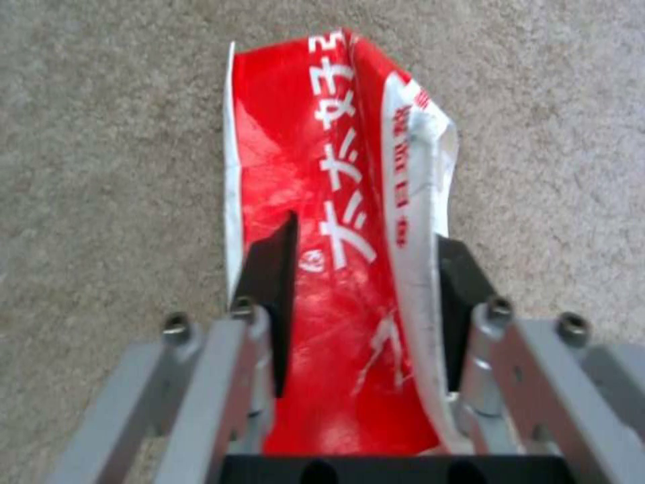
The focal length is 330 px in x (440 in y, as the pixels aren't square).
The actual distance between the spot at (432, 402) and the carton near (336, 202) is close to 6.8 centimetres.
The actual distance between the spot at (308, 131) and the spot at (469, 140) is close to 8.9 centimetres.
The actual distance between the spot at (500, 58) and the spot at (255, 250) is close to 17.7 centimetres.
